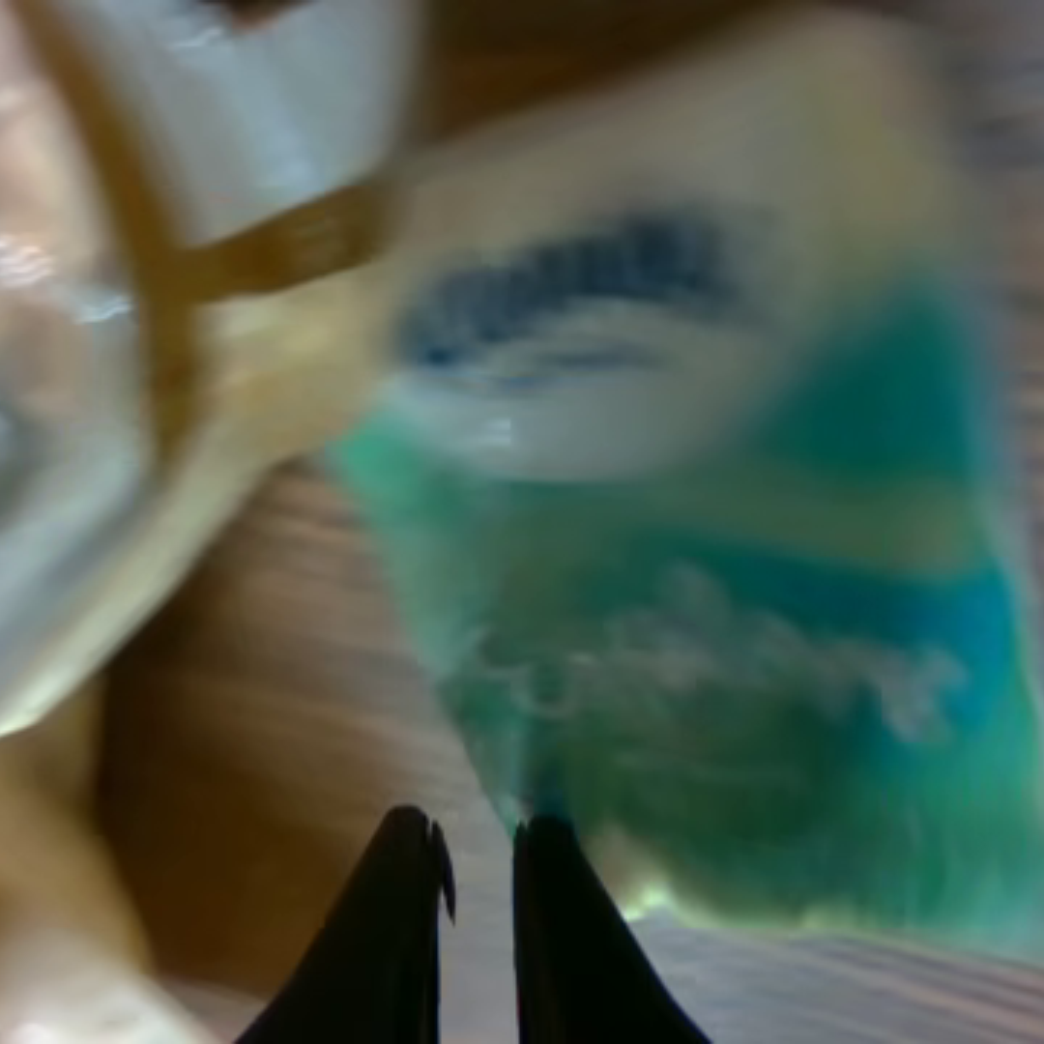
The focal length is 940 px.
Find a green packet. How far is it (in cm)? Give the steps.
Position in the image: (674, 465)
Opposite edges: (388, 563), (1010, 469)
Apparent size = √((1010 - 388)² + (563 - 469)²) = 629 px
True size ≈ 6.9 cm
Depth = focal length · true size / apparent size = 940 · 6.9 / 629 = 10.3 cm
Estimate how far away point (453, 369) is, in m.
0.101
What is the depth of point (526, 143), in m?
0.092
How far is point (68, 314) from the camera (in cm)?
6.4
